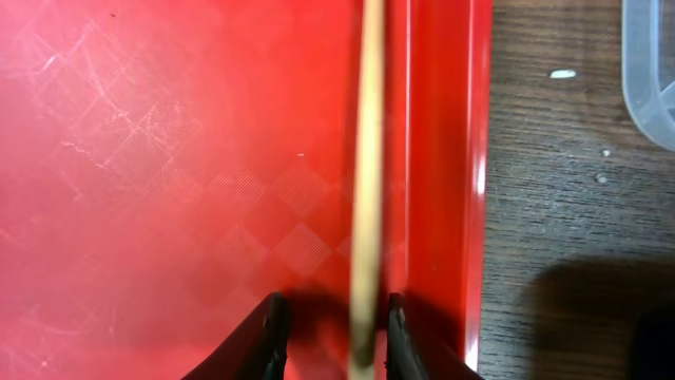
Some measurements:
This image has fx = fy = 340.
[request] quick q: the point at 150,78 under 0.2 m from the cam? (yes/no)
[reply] Yes.
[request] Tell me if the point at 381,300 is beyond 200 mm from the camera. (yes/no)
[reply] No.
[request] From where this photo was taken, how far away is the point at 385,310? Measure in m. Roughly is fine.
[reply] 0.09 m.
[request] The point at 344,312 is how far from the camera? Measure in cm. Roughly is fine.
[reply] 10 cm.
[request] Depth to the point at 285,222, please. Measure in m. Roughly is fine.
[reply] 0.10 m.
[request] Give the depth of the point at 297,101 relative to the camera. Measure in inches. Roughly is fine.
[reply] 4 in.
